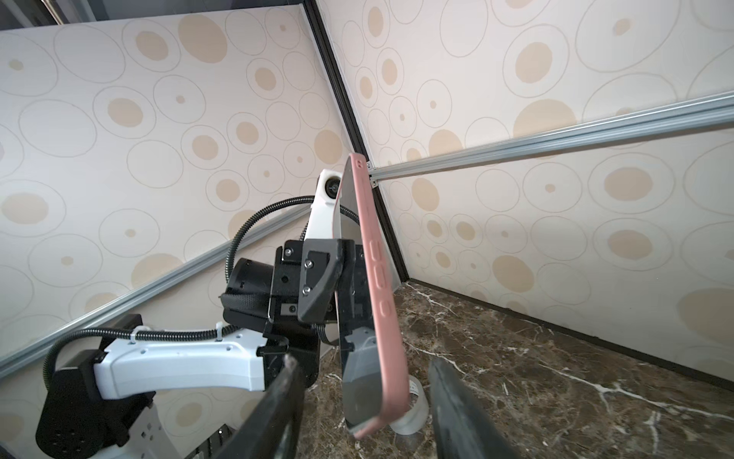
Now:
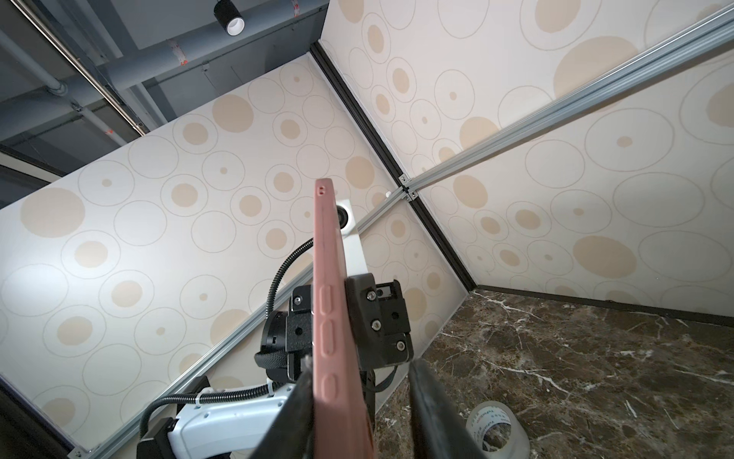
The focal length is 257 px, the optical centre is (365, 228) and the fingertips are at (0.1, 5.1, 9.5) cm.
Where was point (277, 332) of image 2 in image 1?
[245, 278]
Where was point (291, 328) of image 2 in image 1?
[278, 275]
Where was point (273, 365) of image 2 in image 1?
[244, 306]
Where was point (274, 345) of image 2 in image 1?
[241, 290]
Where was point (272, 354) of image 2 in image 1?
[244, 295]
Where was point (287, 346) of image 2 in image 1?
[272, 290]
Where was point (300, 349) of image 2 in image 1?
[283, 295]
